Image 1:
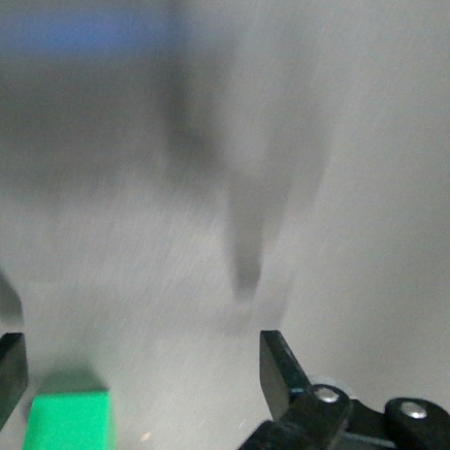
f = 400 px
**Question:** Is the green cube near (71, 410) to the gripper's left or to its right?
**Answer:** Left

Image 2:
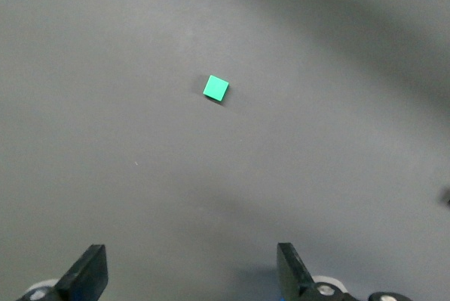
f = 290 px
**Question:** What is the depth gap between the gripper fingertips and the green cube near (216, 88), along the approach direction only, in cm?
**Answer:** About 38.0 centimeters

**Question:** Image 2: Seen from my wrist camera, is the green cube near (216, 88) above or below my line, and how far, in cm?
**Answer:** Up: 14.5 centimeters

